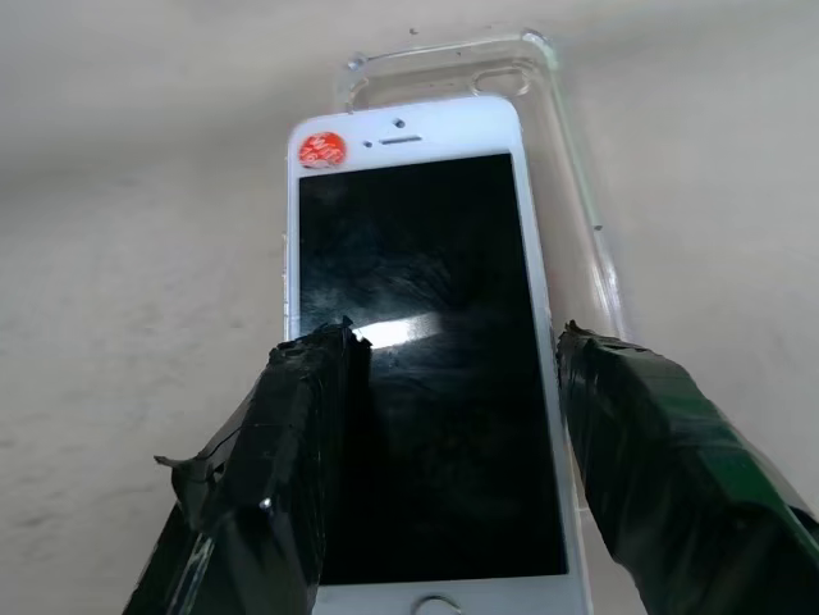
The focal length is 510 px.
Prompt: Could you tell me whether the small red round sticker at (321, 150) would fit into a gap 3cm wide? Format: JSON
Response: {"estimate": true}

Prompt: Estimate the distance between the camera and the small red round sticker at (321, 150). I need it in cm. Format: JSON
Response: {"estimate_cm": 12.1}

